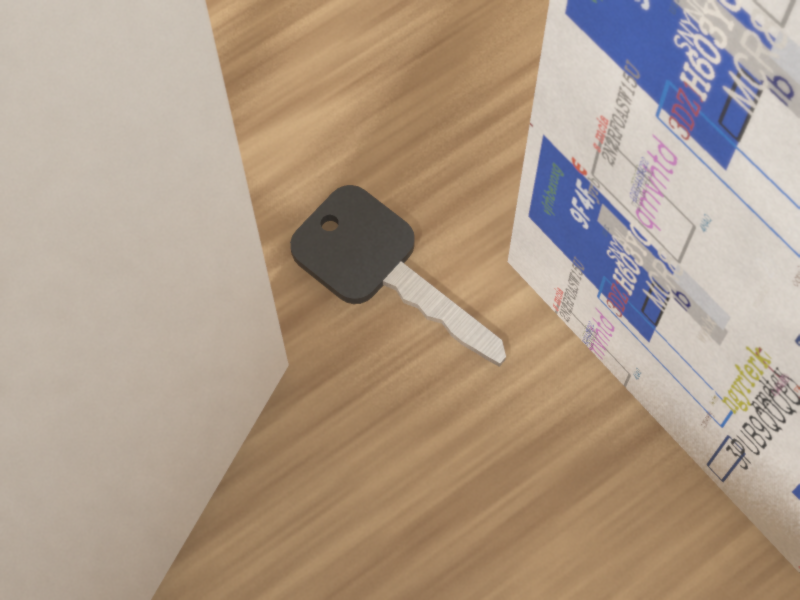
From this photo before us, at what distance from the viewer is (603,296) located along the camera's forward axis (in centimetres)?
28.6

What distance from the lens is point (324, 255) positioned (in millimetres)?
318

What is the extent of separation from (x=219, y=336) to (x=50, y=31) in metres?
0.109

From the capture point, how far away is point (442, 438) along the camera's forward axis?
0.306 m

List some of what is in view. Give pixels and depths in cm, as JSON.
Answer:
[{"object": "key", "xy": [378, 263], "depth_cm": 31.8}]

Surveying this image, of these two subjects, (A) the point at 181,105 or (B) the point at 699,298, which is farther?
(B) the point at 699,298

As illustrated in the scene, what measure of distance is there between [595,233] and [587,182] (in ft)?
0.048

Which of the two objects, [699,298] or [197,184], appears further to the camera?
[699,298]

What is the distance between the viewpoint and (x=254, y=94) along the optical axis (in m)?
0.337

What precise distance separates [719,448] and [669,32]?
111 mm

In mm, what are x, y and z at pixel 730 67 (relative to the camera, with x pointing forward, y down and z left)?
(195, -31, -44)

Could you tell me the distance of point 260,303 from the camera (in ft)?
0.877

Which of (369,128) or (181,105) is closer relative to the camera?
(181,105)

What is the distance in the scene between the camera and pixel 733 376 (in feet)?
0.851

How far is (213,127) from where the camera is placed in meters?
0.204

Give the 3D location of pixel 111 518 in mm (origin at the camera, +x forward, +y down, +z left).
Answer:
(243, 36, 48)

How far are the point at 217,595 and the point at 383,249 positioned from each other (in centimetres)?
8.2

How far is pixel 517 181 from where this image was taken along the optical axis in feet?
1.078
